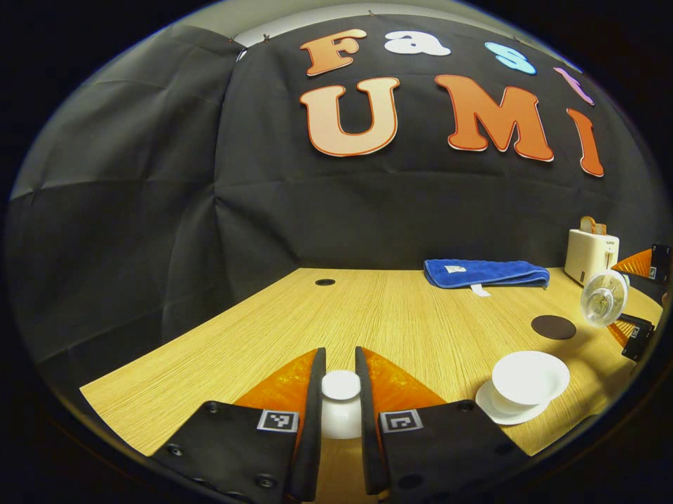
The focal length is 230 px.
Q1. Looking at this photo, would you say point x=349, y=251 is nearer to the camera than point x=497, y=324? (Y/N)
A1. N

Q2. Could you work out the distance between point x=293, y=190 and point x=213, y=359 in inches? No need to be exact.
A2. 23

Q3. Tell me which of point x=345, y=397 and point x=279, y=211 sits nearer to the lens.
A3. point x=345, y=397

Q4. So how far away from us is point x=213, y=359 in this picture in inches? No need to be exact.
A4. 10

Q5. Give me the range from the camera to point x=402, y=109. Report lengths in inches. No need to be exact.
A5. 21

